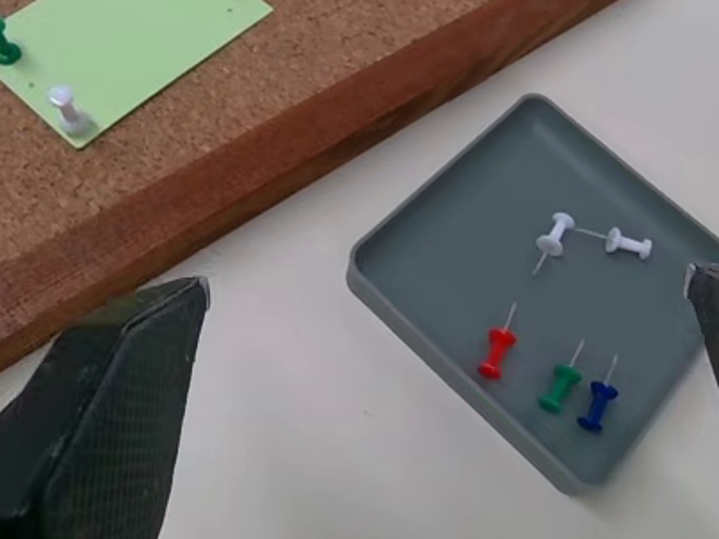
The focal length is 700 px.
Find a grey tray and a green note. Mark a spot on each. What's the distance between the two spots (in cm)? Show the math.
Grey tray: pixel (550, 329), depth ≈ 20.0 cm
Green note: pixel (121, 31), depth ≈ 21.3 cm
Offset in the image plane ≈ 15.6 cm
Depth offset = 21.3 - 20.0 = 1.3 cm
Distance = sqrt(offset in the image plane^2 + depth offset^2) = sqrt(15.6^2 + 1.3^2) = 15.7 cm
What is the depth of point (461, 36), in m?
0.23
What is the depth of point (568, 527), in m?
0.18
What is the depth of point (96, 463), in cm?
6.5
